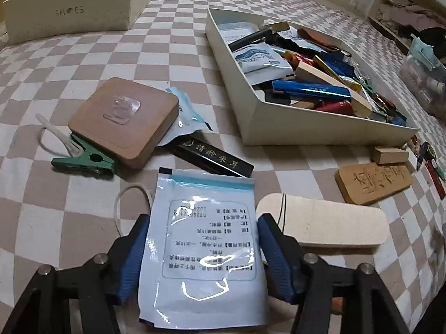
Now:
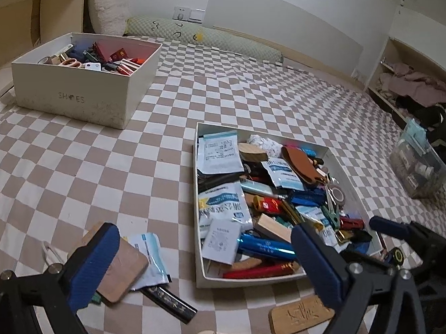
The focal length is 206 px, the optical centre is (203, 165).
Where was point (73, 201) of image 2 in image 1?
[77, 81]
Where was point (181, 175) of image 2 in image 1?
[198, 51]
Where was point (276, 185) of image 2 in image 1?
[304, 48]
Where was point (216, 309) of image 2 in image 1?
[276, 168]
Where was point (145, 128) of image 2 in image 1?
[151, 26]
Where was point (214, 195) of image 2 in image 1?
[241, 52]
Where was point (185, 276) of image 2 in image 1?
[227, 131]
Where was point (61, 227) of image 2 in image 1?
[63, 104]
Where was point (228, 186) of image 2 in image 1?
[254, 45]
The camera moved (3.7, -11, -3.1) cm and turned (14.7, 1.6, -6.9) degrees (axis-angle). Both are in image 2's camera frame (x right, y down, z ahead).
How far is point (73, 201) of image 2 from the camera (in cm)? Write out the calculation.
Same point in image 1: (77, 81)
Lens distortion: too large to triangulate
Depth ≈ 23.3 cm
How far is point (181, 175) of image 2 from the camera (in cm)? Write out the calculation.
Same point in image 1: (198, 51)
Lens distortion: too large to triangulate
Depth ≈ 32.8 cm
